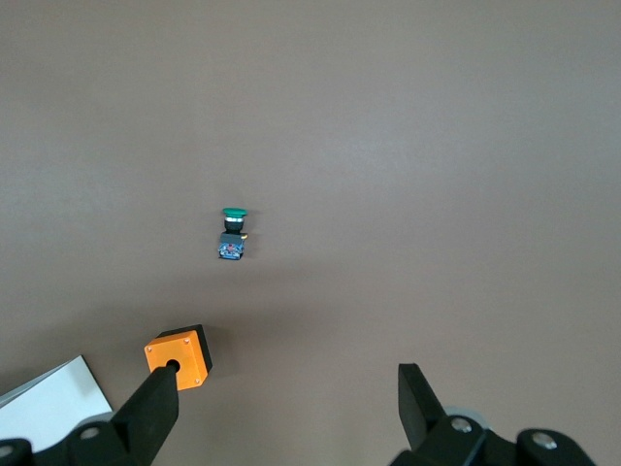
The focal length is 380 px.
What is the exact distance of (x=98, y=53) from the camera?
580mm

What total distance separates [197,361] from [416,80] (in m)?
0.548

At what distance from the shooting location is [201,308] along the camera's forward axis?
0.617m

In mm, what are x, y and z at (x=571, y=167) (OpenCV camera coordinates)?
(412, -107, 591)

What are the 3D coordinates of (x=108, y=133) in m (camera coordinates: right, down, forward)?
(-0.325, -0.161, 0.592)

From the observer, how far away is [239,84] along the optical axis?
0.583 m

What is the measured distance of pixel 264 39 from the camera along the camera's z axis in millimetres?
576

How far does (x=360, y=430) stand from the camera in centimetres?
63.5

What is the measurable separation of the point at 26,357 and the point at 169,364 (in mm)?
273

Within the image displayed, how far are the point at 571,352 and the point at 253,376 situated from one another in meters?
0.533

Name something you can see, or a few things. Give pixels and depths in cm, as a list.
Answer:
- green-capped button [234,234]: 58.8 cm

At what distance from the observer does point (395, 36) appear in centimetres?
57.4

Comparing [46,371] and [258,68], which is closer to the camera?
[258,68]

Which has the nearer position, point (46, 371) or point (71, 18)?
point (71, 18)

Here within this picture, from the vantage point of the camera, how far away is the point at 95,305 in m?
0.618

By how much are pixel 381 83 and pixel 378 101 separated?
27 millimetres

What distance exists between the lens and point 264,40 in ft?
1.890
